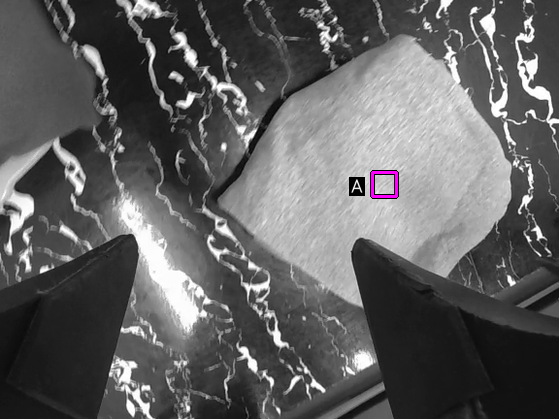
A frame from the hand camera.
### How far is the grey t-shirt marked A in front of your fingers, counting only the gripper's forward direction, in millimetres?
approx. 118 mm

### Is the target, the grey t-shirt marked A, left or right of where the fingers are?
right

